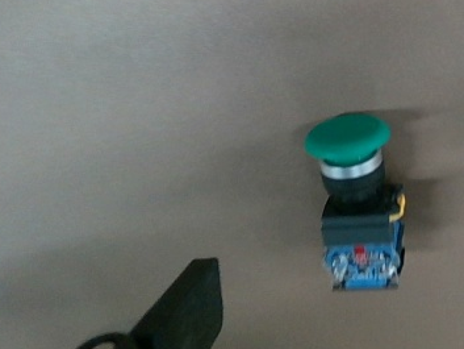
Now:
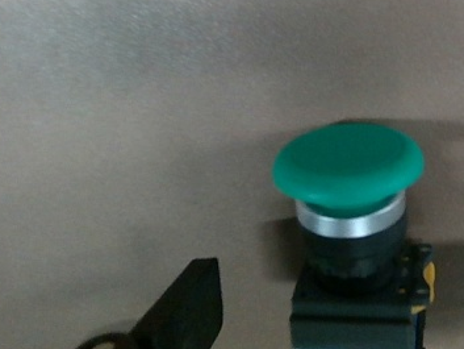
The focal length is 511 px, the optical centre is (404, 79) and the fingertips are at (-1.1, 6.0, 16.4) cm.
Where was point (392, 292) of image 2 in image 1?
[379, 209]
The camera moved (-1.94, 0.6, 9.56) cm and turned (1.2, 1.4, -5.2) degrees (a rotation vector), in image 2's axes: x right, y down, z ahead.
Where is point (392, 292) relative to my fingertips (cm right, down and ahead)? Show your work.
Same point in image 1: (379, 209)
Lens distortion: small
With the camera's turn undone = (379, 209) rotated by (-1.2, -1.4, 5.2) degrees = (354, 217)
Shift in y = 217 - 292 = -75 px
Pixels from centre = 217 - 79 = 138 px
Depth = (focal length × move down - pixels from centre × move ahead) / shift = (511 × 0.6 - 138 × 9.56) / (-75) = (306.6 - 1319.28) / (-75) = -1012.68 / (-75) = 13.5 cm
Right of the camera = (x - centre x) × depth / focal length = (392 - 404) × 13.5 / 511 = -0.3 cm
Down from the camera = (y - centre y) × depth / focal length = (292 - 79) × 13.5 / 511 = 5.6 cm
From the fingertips = (right, down, depth) - fingertips = (-0.3, 5.6, 13.5) - (-1.1, 6.0, 16.4) = (0.8, -0.4, -2.9) cm
Between the fingers? maybe
